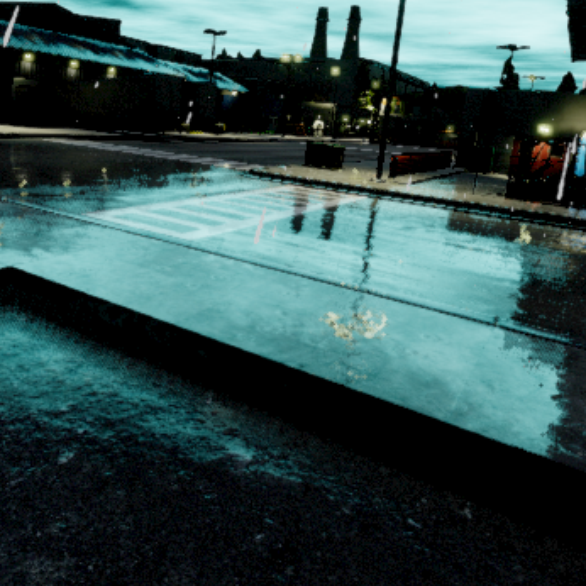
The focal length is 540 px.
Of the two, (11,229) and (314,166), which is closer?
(11,229)

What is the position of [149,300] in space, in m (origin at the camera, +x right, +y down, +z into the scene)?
(-1.55, 0.07, 5.73)

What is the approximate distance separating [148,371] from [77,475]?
1.58 metres

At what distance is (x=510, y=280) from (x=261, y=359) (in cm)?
622

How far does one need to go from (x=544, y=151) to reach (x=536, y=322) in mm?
29818

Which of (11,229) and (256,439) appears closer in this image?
(256,439)

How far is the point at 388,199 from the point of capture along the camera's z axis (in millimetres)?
18022

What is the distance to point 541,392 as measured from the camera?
5028 mm

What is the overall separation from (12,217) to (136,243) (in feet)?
8.15

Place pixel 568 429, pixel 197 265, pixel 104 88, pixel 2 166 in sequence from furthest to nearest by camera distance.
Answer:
pixel 104 88
pixel 2 166
pixel 197 265
pixel 568 429

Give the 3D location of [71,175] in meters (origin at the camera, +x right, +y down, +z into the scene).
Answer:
(-6.96, -3.68, 15.92)

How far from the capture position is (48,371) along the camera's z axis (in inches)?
195

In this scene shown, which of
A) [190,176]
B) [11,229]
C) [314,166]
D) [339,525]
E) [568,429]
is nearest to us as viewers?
[339,525]

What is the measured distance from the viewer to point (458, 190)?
22388mm

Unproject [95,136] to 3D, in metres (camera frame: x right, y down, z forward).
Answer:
(-12.76, -10.09, 32.55)

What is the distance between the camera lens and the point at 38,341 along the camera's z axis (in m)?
5.48

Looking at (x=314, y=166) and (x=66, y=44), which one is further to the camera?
(x=66, y=44)

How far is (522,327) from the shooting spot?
648 centimetres

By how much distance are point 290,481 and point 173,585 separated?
119cm

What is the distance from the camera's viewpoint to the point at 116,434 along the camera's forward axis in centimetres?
425

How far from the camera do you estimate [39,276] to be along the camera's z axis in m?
5.97

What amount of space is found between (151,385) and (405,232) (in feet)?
29.4

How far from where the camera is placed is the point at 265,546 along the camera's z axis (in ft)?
11.5
